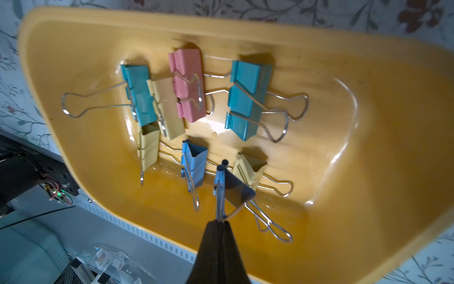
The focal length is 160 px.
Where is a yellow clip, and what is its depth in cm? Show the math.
Location: (159, 87)
Opposite edges: (155, 111), (176, 106)
Size in pixels = sqrt((176 - 155)^2 + (111 - 106)^2) = 22 px
Real size: about 1.8 cm
Distance = focal length * real size / size in pixels = 160 * 1.8 / 22 = 13.1 cm
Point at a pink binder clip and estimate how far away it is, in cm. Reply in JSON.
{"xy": [185, 60], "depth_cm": 11.3}
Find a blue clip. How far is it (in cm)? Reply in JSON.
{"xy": [136, 73], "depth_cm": 13.7}
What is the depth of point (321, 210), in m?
0.144
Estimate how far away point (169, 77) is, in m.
0.132
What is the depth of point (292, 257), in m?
0.139
